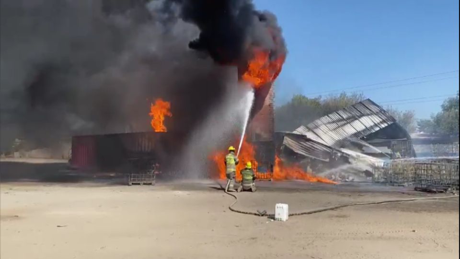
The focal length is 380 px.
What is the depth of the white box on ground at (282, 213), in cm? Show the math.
Edge pixels: (281, 203), (281, 221)
True span: about 37.2 cm
Apparent span = 221 - 203 = 18 px
Distance = focal length * true span / apparent span = 380 * 37.2 / 18 = 785.3 cm
